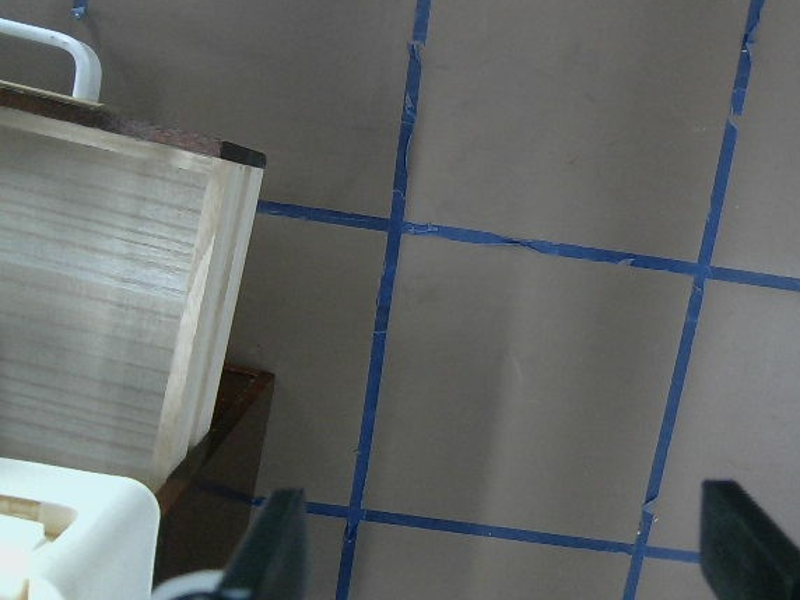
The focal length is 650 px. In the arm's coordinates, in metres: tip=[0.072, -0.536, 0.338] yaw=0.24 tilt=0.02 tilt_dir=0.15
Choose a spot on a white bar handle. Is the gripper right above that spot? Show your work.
White bar handle: pixel (88, 72)
Spot straight below the gripper: (462, 294)
Offset right in the picture ≈ -0.194 m
Offset up in the picture ≈ 0.143 m
Picture right, in the arm's axes = (cos(yaw), sin(yaw)) = (cos(0.24), sin(0.24)) = (0.971, 0.238)
Picture up, in the arm's axes = (-sin(yaw), cos(yaw)) = (-0.238, 0.971)
Move = offset right × picture right + offset up × picture up = -0.194 × (0.971, 0.238) + 0.143 × (-0.238, 0.971) = (-0.222, 0.093) m
Goal = tip + move = (0.072, -0.536) + (-0.222, 0.093) = (-0.150, -0.443) m
Distance to move = √((-0.222)² + 0.093²) = 0.241 m
Lined up (within 0.02 m)? 0.241 ≥ 0.02, so no
